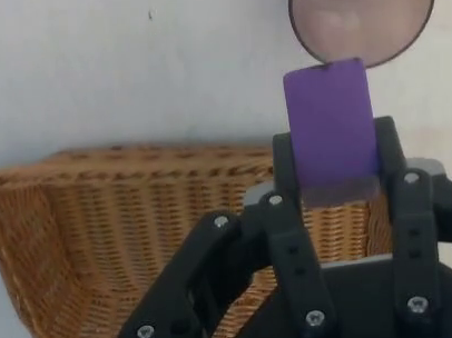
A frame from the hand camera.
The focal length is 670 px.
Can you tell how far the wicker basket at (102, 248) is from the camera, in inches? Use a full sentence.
The range from the camera to the wicker basket at (102, 248) is 21.0 in.

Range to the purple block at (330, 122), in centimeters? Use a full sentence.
Looking through the camera, the purple block at (330, 122) is about 19.9 cm away.

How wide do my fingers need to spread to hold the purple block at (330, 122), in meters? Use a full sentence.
The physical width of the purple block at (330, 122) comes out to 0.024 m.

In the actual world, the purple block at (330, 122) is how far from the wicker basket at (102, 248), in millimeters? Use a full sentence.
Measured in 3D, the distance from the purple block at (330, 122) to the wicker basket at (102, 248) is 362 mm.

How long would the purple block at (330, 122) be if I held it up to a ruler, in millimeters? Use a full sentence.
Based on the photo, the length of the purple block at (330, 122) is estimated at 41 mm.

